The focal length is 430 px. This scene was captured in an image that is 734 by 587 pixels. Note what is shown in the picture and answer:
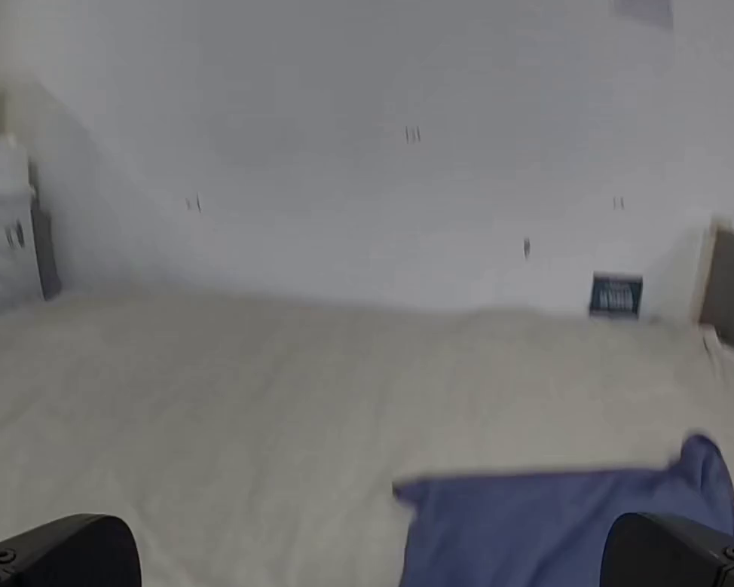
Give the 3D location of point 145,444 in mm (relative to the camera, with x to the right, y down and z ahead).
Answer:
(-314, 211, 526)

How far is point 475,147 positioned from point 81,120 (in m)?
1.265

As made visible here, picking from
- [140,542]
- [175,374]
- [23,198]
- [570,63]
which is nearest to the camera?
[140,542]

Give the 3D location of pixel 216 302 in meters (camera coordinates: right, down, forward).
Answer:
(-0.411, 0.023, 1.122)

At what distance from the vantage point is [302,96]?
108.9cm

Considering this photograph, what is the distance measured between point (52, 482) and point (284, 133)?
99.9 centimetres

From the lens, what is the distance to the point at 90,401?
1.995 ft

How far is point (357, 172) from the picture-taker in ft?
3.728

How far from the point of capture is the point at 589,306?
3.851 ft

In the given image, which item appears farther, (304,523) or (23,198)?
(23,198)

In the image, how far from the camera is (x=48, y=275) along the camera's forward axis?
1272 mm

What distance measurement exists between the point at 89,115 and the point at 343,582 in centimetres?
148.0

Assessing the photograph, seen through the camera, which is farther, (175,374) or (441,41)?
(441,41)

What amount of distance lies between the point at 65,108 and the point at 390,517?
5.106 ft

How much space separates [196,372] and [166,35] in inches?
40.38

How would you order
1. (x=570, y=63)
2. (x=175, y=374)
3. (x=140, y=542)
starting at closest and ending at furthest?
(x=140, y=542), (x=175, y=374), (x=570, y=63)

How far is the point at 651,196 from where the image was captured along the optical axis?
106.1cm

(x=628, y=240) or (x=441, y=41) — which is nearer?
(x=441, y=41)

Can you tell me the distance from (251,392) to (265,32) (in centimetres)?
97.5

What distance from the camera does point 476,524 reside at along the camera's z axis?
1.390 ft

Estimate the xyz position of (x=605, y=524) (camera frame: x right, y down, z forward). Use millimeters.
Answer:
(279, 269, 400)

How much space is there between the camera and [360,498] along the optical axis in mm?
468

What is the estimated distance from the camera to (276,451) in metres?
0.541
